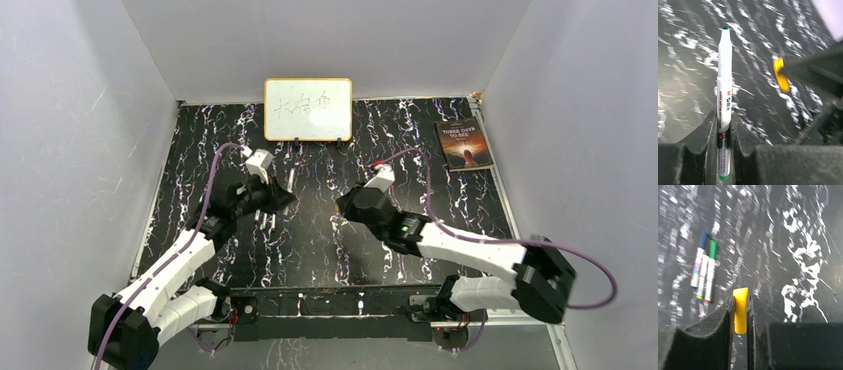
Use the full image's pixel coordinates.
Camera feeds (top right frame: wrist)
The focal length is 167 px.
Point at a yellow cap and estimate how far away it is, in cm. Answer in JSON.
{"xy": [784, 84], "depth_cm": 22.3}
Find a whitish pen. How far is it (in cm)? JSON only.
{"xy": [724, 77], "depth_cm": 10.4}
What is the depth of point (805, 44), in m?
0.514
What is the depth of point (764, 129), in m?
0.368
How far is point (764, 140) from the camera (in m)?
0.361
